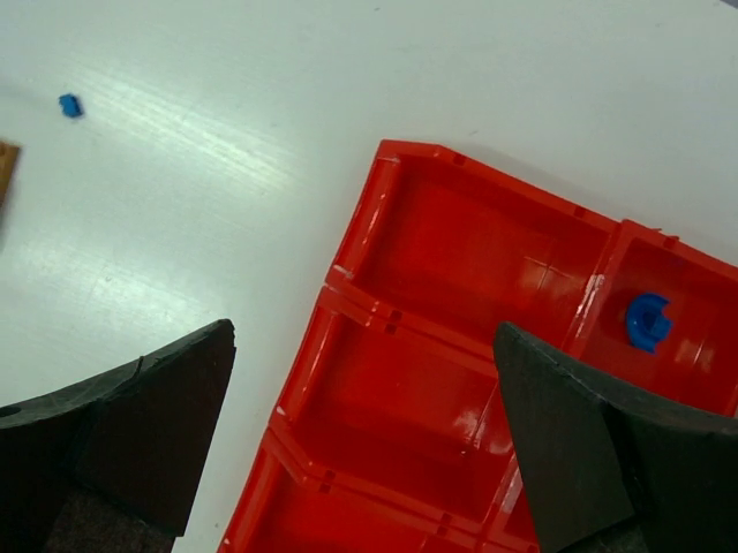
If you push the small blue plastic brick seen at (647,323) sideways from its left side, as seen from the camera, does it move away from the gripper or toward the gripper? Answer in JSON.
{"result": "away from the gripper"}
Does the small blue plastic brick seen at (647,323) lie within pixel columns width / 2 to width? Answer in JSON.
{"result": "yes"}
